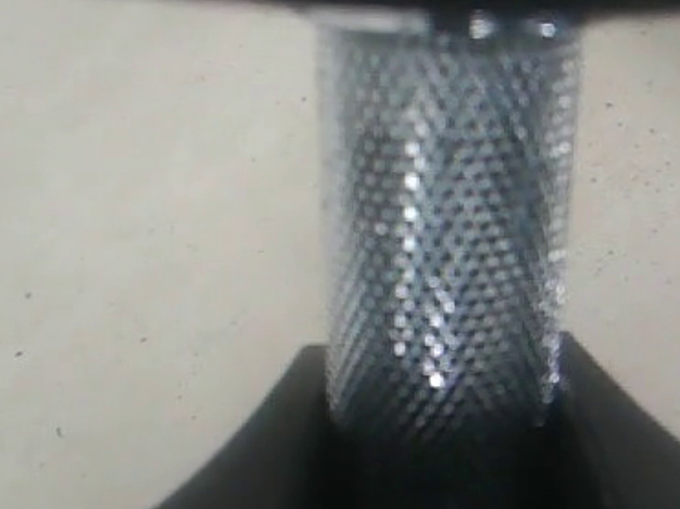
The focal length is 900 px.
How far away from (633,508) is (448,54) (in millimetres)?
44

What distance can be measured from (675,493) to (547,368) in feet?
0.072

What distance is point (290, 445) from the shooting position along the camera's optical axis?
0.311 ft

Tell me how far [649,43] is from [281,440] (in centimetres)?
17.8

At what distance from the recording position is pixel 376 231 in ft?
0.300

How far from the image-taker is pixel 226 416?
239 millimetres

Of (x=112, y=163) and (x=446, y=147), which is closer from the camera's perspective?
(x=446, y=147)

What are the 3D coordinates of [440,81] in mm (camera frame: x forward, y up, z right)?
(84, 16, 9)

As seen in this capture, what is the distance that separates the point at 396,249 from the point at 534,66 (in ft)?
0.074

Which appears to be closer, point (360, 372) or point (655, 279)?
point (360, 372)

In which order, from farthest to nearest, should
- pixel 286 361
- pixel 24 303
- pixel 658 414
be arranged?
pixel 24 303 → pixel 286 361 → pixel 658 414

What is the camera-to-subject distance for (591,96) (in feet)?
0.763

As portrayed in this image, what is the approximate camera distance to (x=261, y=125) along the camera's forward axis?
26.9 cm

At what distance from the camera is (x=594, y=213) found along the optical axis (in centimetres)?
22.1

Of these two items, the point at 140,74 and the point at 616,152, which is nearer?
the point at 616,152

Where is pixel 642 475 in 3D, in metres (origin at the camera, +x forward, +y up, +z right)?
(0.085, -0.021, 0.029)

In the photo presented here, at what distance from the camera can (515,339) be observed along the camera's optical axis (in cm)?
9.4

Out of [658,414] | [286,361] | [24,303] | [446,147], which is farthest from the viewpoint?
[24,303]

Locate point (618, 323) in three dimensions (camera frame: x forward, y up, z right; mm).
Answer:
(209, -16, 66)

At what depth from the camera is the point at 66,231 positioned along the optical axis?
282mm

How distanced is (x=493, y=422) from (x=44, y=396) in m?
0.195

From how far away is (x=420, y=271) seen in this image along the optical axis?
0.090m
